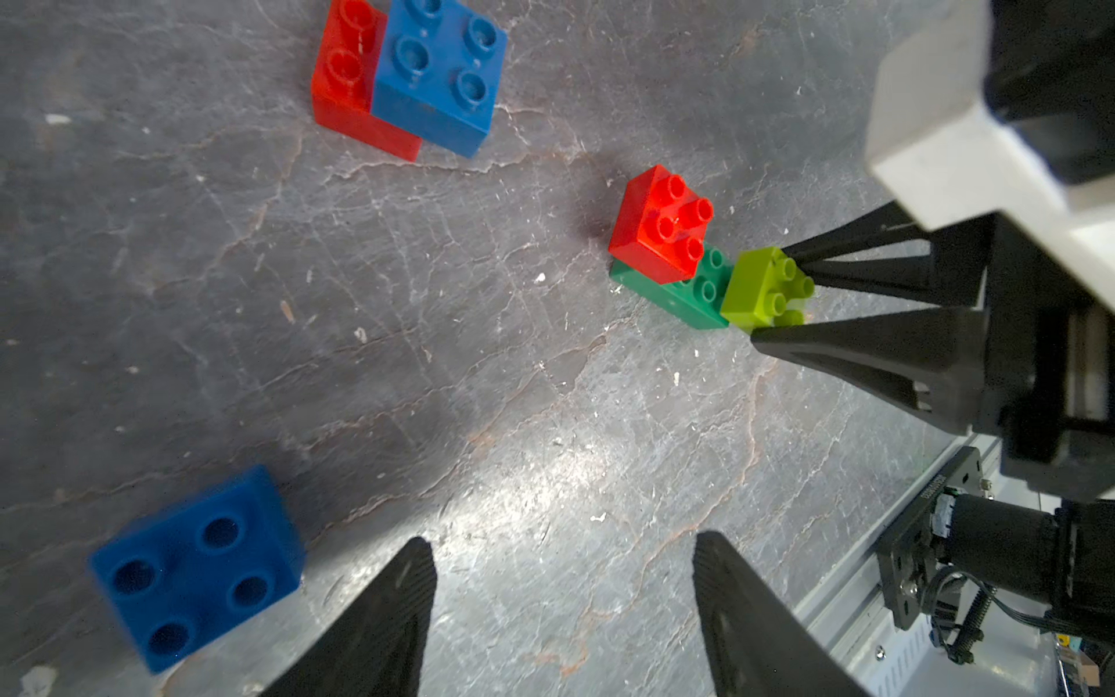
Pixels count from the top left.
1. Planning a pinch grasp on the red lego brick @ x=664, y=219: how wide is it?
3.5 cm.
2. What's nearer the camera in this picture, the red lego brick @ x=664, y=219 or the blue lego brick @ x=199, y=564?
The blue lego brick.
